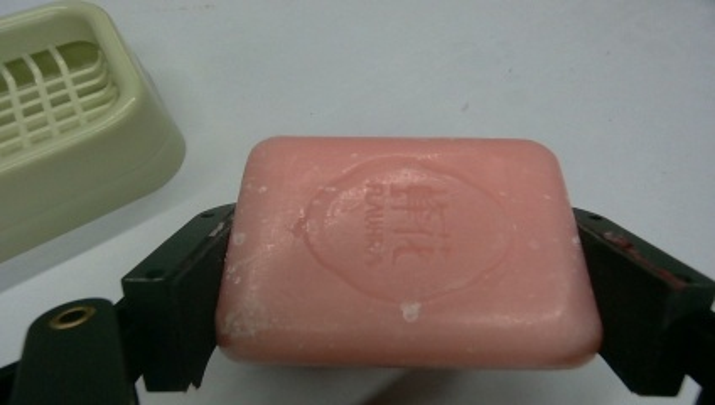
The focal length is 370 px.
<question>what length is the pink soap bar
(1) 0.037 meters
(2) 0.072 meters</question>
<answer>2</answer>
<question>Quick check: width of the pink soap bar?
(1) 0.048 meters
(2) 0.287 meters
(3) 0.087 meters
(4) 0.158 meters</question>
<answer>1</answer>
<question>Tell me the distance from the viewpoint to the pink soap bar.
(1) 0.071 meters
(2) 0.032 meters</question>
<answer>1</answer>
